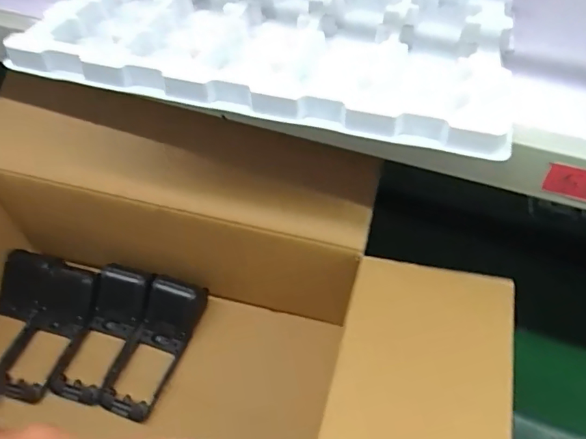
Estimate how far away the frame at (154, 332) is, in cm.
67.1
